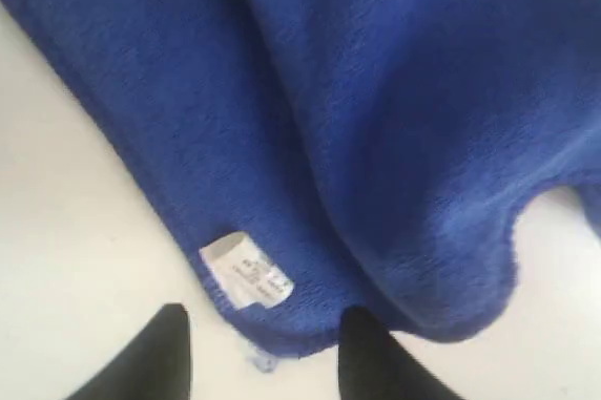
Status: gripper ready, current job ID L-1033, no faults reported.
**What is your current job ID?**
My current job ID is L-1033.

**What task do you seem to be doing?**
Handling or folding a cloth.

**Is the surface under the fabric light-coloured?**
Yes, it's whitish.

**How big is the small white tag at pixel (246, 275) along its longest side (m)? Tell me briefly.**
0.028 m or so.

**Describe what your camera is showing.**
A soft blue cloth with a small white label near its corner lies on a pale surface, with two dark gripper fingers at the bottom of the view.

